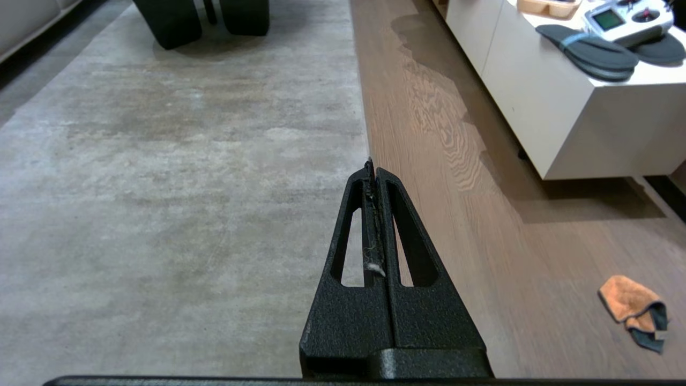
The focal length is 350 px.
The depth of the surface at [207, 347] is 0.79 meters.
Comparing how far the surface at [141, 158] and the surface at [147, 275] are from the camera, the nearer is the surface at [147, 275].
The depth of the surface at [34, 261] is 0.95 meters.
From the lens, the surface at [17, 62] is about 1.72 meters away.
The surface at [135, 88] has a depth from the camera of 1.55 meters.
Seen from the camera, the surface at [414, 123] lies at a depth of 1.34 meters.
